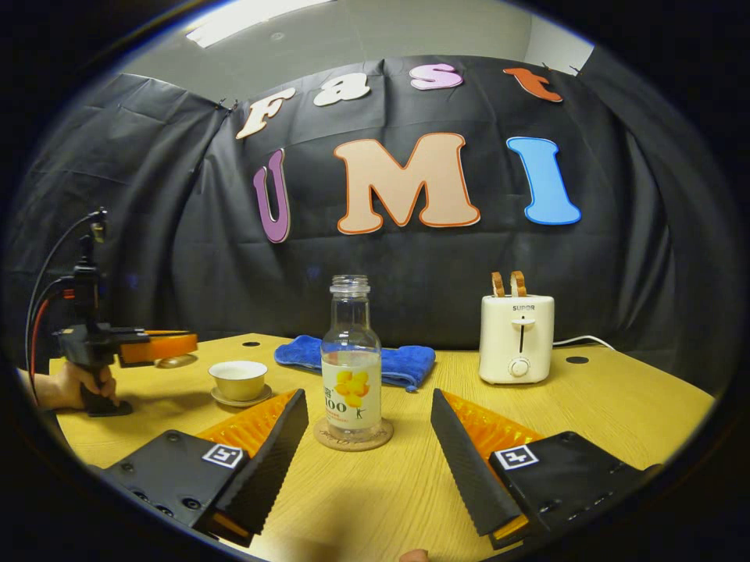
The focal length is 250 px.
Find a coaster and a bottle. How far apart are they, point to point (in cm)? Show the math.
Coaster: at (321, 430), depth ≈ 26.7 cm
Bottle: at (352, 346), depth ≈ 24.3 cm
Difference across the image ≈ 14.9 cm
Depth difference = 26.7 − 24.3 = 2.4 cm
Total distance = √(difference across the image² + depth difference²) = √(14.9² + 2.4²) = 15.1 cm
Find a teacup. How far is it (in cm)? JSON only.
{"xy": [237, 375], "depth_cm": 30.7}
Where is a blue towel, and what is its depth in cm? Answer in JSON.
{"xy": [408, 361], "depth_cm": 47.4}
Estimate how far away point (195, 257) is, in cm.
87.7
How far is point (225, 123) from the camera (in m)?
0.872
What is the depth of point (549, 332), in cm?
35.7
